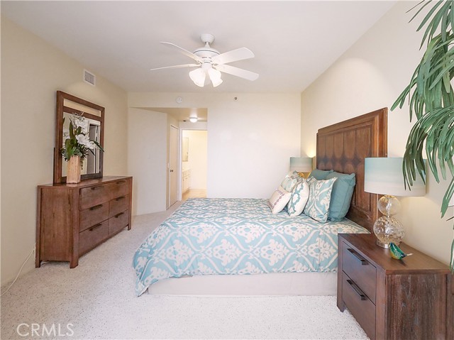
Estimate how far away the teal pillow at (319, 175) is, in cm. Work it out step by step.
Opposite edges: (312, 170), (333, 171)
Real size ≈ 28.4 cm
Apparent size = √((333 − 312)² + (171 − 170)²) = 21 px
Focal length ≈ 220 px
Distance = focal length × real size ÷ apparent size = 220 × 28.4 ÷ 21 = 297.5 cm
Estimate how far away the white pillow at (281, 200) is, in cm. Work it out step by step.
Opposite edges: (287, 190), (272, 213)
Real size ≈ 30.7 cm
Apparent size = √((287 − 272)² + (213 − 190)²) = 27 px
Distance = focal length × real size ÷ apparent size = 220 × 30.7 ÷ 27 = 250.1 cm
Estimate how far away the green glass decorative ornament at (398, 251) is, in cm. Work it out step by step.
Opposite edges: (389, 243), (410, 255)
Real size ≈ 15.7 cm
Apparent size = √((410 − 389)² + (255 − 243)²) = 24 px
Distance = focal length × real size ÷ apparent size = 220 × 15.7 ÷ 24 = 143.9 cm
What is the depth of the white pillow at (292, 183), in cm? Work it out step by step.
Opposite edges: (297, 172), (283, 189)
Real size ≈ 28.2 cm
Apparent size = √((297 − 283)² + (189 − 172)²) = 22 px
Distance = focal length × real size ÷ apparent size = 220 × 28.2 ÷ 22 = 282.0 cm
